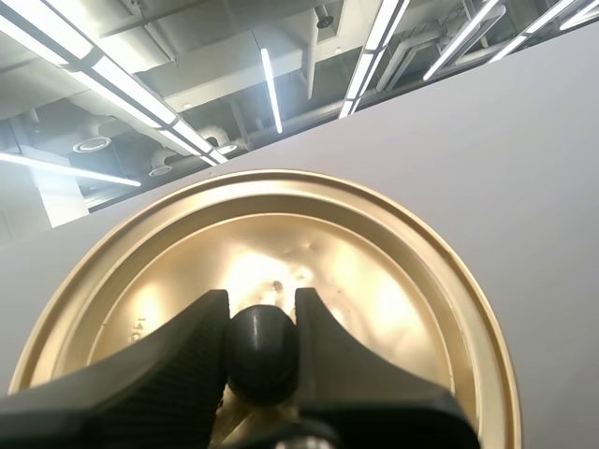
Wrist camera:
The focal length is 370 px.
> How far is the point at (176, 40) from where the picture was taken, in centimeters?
Close to 239.9 cm.
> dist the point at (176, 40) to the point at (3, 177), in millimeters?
2448 mm or so.
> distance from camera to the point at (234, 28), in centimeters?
Its depth is about 251.5 cm.
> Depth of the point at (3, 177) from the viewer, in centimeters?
347.8 cm from the camera.
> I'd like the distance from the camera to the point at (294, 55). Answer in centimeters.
Approximately 381.6 cm.
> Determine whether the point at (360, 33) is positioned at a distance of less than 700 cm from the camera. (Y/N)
Y.
